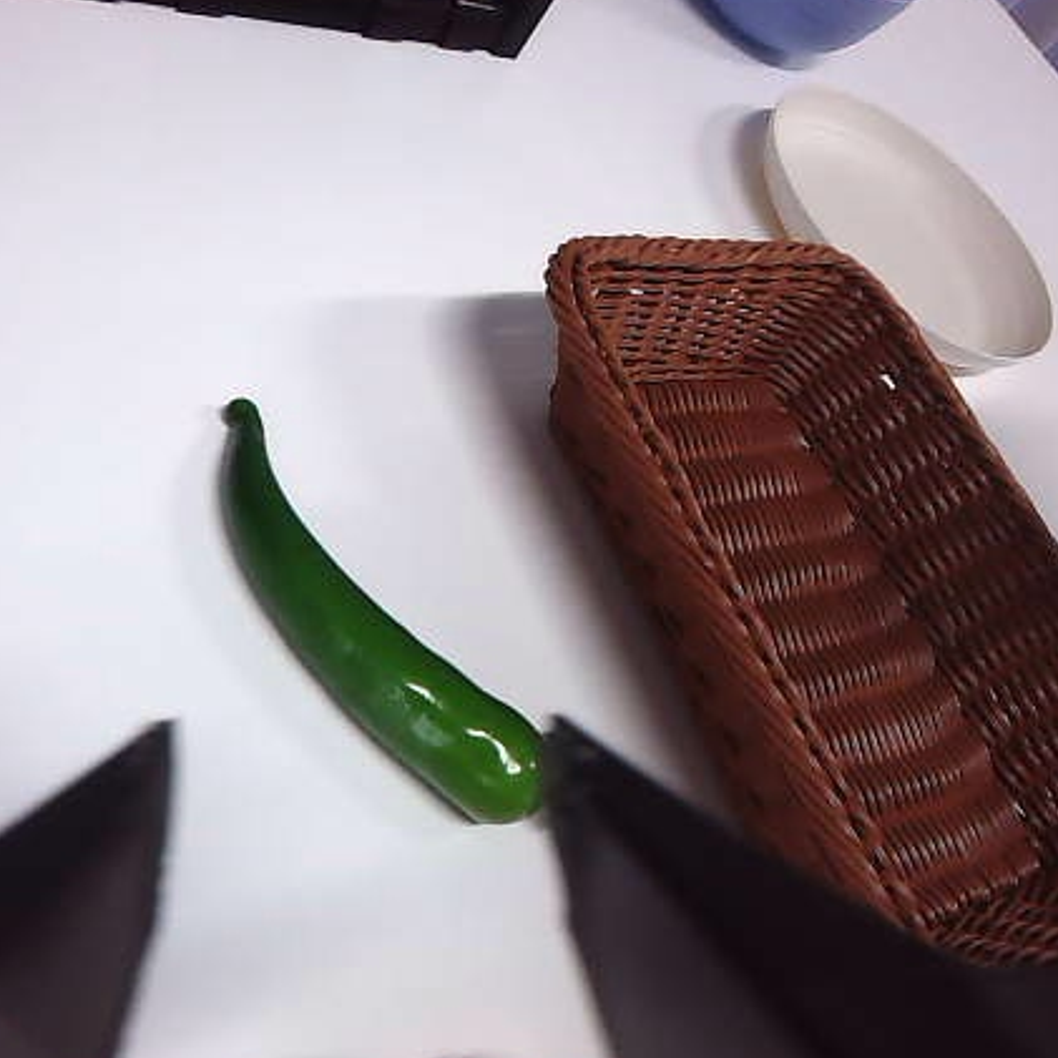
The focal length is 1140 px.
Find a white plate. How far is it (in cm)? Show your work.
Location: (908, 224)
Edges: (769, 117), (1046, 341)
Apparent span = sqrt((1046 - 769)^2 + (341 - 117)^2) = 356 px
Physical span: about 19.9 cm
Depth = focal length * physical span / apparent span = 1140 * 19.9 / 356 = 63.7 cm
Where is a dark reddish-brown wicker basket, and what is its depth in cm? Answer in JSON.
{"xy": [845, 604], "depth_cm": 44.6}
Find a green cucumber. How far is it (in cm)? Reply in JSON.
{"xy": [355, 629], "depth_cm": 32.8}
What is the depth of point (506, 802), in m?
0.326
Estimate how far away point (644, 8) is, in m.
0.700
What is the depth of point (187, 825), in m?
0.314
